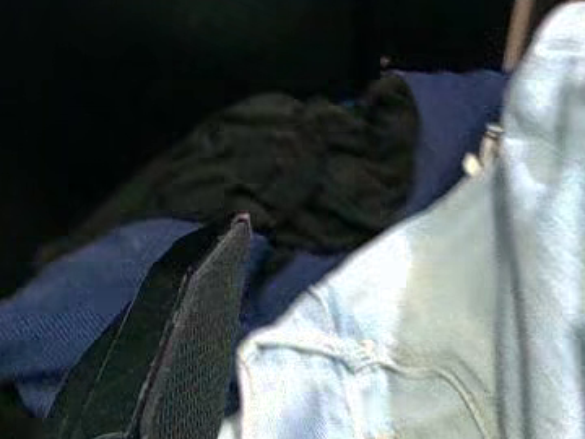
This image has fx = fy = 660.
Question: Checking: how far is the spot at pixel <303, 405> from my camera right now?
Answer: roughly 21.1 cm

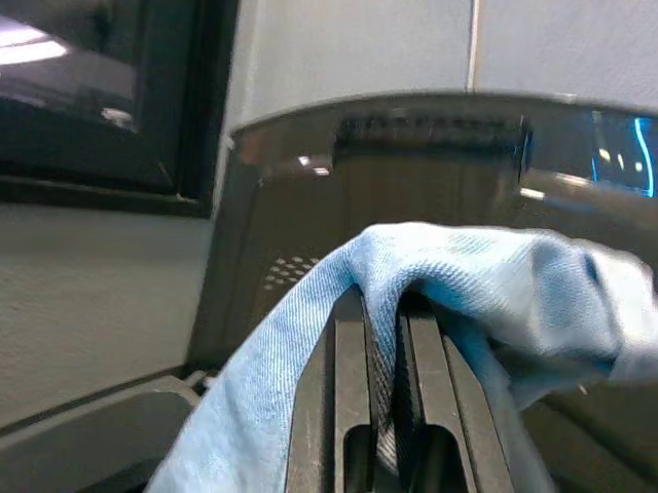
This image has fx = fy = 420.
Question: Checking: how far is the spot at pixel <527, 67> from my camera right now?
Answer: roughly 42.7 cm

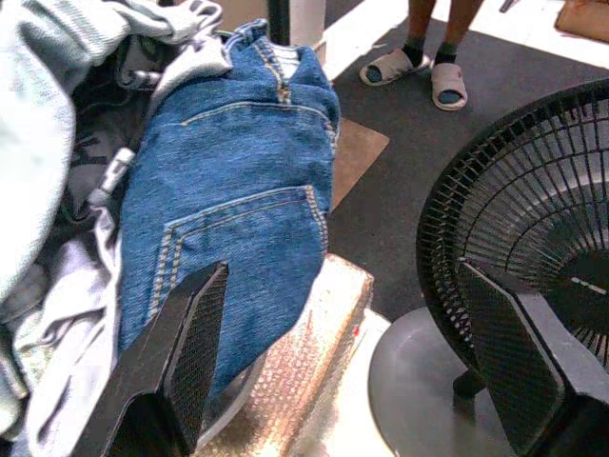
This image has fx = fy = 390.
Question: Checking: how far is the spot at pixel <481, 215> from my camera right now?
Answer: roughly 35.8 cm

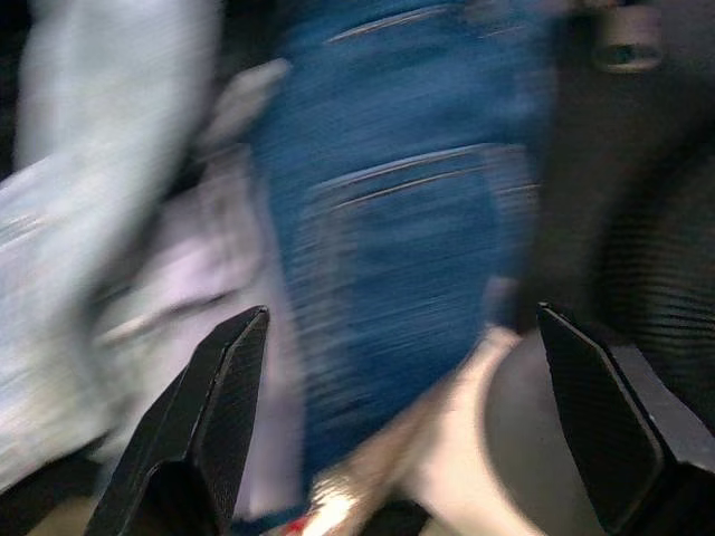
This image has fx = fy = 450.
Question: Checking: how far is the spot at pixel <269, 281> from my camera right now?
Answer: roughly 13.5 cm

